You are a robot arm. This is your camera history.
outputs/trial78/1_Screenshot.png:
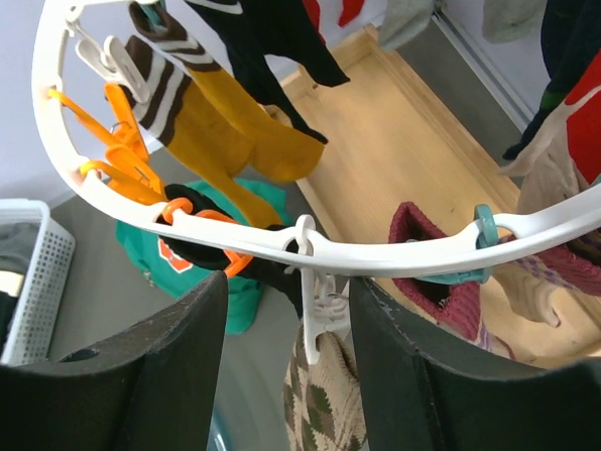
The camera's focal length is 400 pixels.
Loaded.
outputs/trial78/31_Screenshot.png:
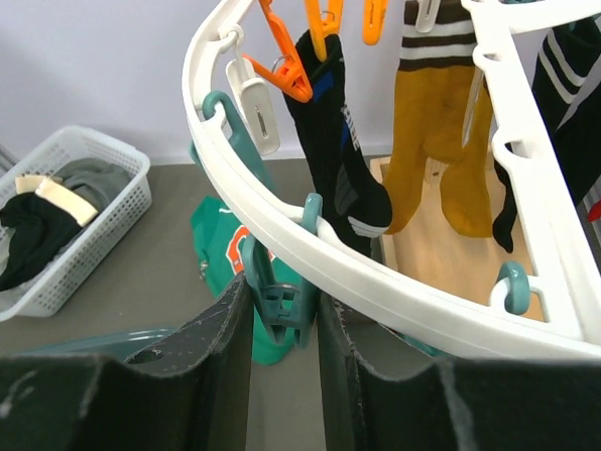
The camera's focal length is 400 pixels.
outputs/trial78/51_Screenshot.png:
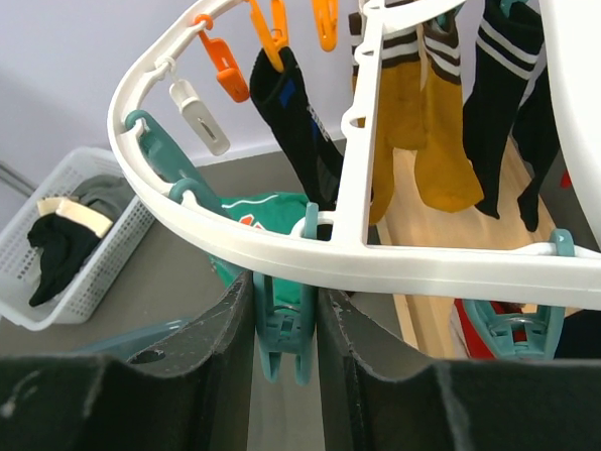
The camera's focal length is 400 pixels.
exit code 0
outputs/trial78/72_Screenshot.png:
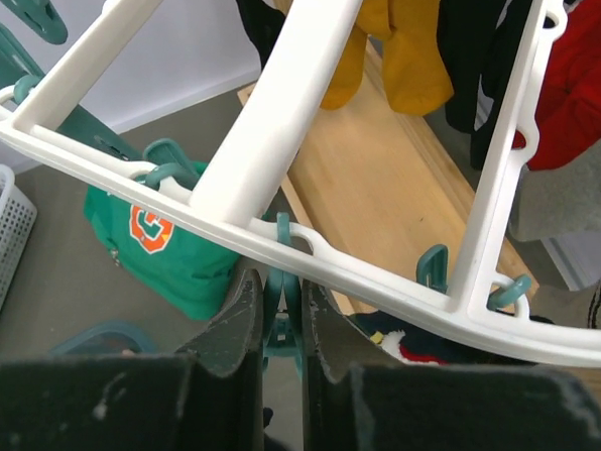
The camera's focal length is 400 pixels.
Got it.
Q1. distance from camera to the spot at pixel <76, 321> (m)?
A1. 0.629

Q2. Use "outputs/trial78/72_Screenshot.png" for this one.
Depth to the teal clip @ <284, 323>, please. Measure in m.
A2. 0.123

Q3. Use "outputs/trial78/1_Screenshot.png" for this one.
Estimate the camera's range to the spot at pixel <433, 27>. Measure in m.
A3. 0.668

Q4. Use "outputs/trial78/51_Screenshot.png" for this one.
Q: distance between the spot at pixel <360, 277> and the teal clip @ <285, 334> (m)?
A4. 0.035

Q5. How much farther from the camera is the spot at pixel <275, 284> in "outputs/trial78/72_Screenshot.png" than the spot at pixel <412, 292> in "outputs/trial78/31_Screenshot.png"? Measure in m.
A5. 0.026

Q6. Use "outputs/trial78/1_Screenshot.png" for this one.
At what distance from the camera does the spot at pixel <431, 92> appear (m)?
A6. 0.572

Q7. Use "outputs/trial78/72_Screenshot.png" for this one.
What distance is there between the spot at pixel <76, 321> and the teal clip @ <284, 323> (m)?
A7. 0.632

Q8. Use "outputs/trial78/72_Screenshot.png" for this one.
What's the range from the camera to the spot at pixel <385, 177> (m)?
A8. 0.620

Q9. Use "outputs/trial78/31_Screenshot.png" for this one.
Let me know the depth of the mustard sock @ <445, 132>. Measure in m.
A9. 0.399

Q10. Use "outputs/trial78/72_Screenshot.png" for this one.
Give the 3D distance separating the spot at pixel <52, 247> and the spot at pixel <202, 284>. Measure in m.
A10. 0.333

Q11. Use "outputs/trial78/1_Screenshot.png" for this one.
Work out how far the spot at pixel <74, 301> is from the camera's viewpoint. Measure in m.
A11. 0.707

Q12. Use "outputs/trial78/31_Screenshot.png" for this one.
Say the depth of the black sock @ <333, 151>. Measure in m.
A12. 0.343

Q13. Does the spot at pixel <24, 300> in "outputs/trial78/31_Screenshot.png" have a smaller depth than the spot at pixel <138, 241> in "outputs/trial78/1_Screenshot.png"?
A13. yep

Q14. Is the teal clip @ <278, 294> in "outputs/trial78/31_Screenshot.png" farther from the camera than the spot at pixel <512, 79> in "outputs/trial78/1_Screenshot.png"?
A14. nope

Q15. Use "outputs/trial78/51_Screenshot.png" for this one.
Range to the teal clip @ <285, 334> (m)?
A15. 0.135

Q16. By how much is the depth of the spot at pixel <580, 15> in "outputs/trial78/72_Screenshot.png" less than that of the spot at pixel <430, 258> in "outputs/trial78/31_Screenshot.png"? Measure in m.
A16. 0.324

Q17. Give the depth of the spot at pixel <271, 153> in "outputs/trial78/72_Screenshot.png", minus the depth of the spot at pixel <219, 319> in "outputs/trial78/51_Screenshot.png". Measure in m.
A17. 0.030

